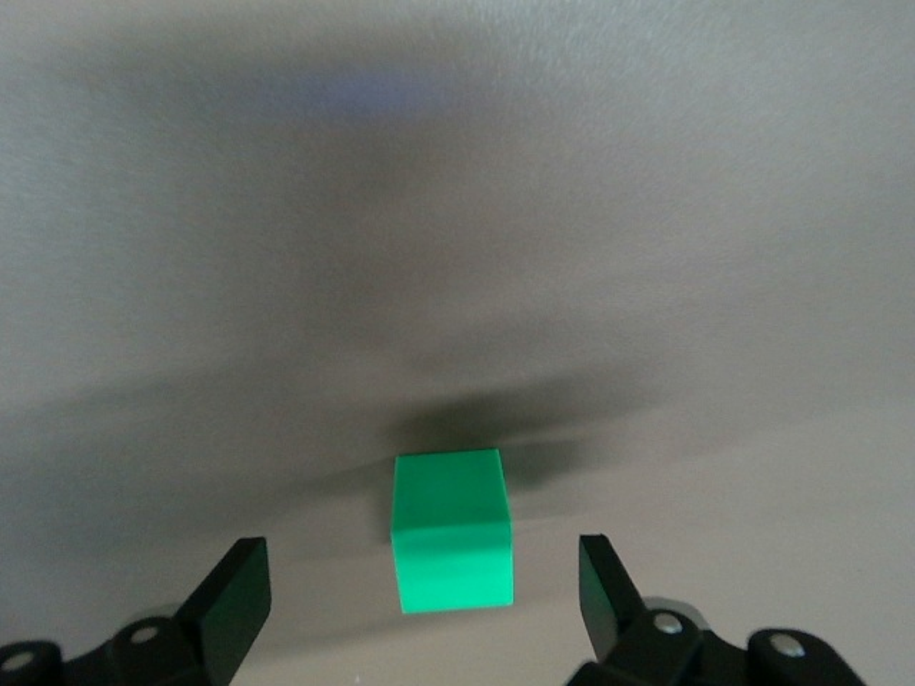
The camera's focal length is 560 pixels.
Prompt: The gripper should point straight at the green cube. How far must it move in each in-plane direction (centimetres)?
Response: right: 1 / up: 1

